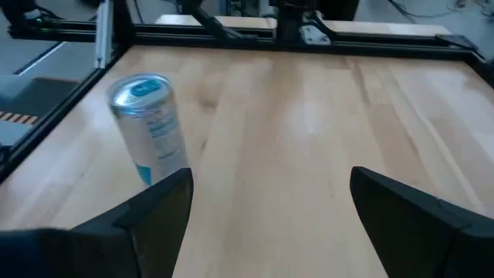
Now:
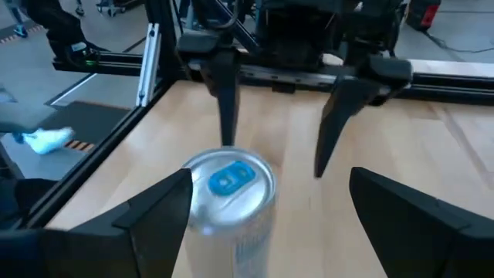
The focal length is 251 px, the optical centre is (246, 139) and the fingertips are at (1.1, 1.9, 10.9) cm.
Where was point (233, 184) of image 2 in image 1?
[145, 90]
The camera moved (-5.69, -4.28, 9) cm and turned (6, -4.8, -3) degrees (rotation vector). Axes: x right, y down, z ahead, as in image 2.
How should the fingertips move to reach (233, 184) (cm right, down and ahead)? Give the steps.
Match in image 1: (145, 90)
Lens distortion: small
Without the rotation = (145, 90) rotated by (-6, 4.8, 3) degrees = (172, 113)
Parallax in y = 113 - 184 = -71 px
Pixels from centre = 113 - 139 = -26 px
Depth = (focal length × move down - pixels from centre × move ahead) / parallax = (251 × (-4.28) - (-26) × 9) / (-71) = (-1074.28 - (-234)) / (-71) = -840.28 / (-71) = 11.8 cm
Right of the camera = (x - centre x) × depth / focal length = (233 - 246) × 11.8 / 251 = -0.6 cm
Down from the camera = (y - centre y) × depth / focal length = (184 - 139) × 11.8 / 251 = 2.1 cm
Offset = (right, down, depth) - fingertips = (-0.6, 2.1, 11.8) - (1.1, 1.9, 10.9) = (-1.7, 0.2, 0.9) cm
Between the fingers? maybe
